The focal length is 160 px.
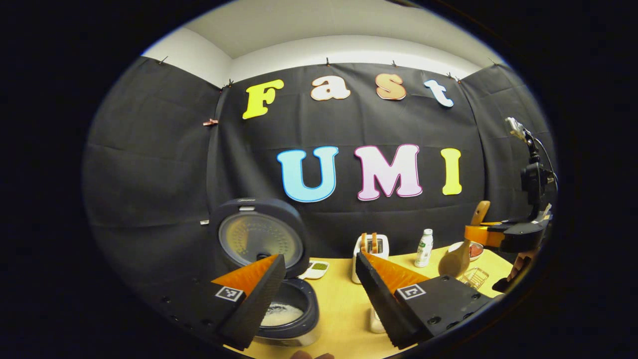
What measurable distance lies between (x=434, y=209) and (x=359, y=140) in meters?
0.591

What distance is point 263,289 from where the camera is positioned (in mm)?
81

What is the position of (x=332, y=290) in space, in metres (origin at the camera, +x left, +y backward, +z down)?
(-0.048, -0.468, 0.466)

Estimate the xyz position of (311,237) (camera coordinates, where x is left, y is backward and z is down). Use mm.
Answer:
(48, -821, 345)

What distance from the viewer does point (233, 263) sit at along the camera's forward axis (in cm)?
33.3

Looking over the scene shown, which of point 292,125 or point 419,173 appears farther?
point 292,125

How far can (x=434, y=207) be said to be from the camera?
68.0cm

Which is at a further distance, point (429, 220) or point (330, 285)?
point (429, 220)

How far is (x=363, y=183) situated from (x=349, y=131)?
32.1 cm

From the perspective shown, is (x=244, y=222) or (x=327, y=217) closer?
(x=244, y=222)

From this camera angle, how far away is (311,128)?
0.832 m

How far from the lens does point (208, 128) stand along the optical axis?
84.8 centimetres

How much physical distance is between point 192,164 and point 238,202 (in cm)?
77.2

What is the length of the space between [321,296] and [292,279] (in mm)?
201

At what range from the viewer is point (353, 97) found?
2.621 ft

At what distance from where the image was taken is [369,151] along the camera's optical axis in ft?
2.593

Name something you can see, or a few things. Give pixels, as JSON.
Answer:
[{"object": "wire basket", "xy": [473, 276]}, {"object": "wooden spoon", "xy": [454, 260]}, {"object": "rice cooker", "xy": [294, 319]}]

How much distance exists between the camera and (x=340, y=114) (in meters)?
0.812
